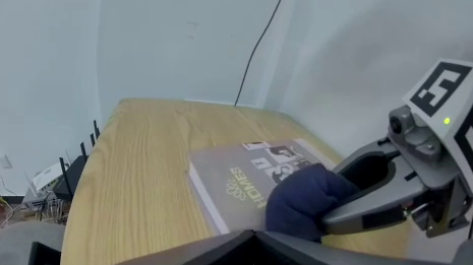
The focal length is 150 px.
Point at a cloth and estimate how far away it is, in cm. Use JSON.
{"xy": [305, 200], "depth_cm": 13.2}
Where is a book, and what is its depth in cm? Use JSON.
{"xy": [242, 177], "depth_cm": 18.9}
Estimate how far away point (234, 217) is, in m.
0.140
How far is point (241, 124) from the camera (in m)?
0.419
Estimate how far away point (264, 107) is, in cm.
71.1
